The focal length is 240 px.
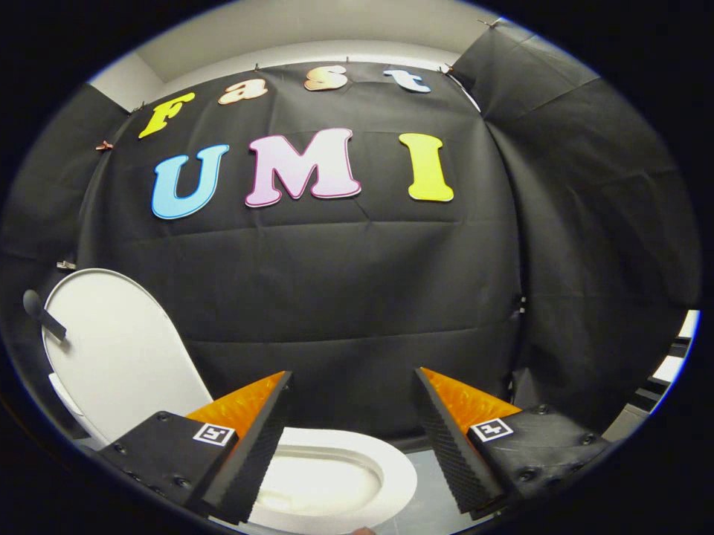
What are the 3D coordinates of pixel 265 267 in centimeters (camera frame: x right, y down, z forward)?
(-27.8, 0.1, 69.1)

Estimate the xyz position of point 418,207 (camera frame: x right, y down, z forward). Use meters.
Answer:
(0.197, -0.220, 0.730)

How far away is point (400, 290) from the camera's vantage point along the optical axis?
28.34 inches

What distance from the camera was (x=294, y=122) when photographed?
700mm

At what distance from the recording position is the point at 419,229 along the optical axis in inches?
28.71

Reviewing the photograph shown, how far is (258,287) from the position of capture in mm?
686

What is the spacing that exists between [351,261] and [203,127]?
901 millimetres

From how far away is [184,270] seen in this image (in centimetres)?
66.5

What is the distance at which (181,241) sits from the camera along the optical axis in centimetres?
66.6

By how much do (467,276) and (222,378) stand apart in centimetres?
94.0

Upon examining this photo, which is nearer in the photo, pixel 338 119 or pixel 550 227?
pixel 550 227

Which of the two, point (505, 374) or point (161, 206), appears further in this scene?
point (505, 374)

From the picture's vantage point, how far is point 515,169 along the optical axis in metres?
0.697

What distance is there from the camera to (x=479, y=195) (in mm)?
748

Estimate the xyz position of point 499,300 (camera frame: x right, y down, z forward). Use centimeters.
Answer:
(50.9, 13.3, 73.9)

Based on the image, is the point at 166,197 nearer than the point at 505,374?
Yes

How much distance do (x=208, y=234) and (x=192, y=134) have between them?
0.548 meters

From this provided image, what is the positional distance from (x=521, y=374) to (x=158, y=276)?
148.0 centimetres

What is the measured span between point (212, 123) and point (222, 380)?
1.153 m

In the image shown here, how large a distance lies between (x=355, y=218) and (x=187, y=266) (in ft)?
1.958

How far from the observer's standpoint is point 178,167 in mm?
648
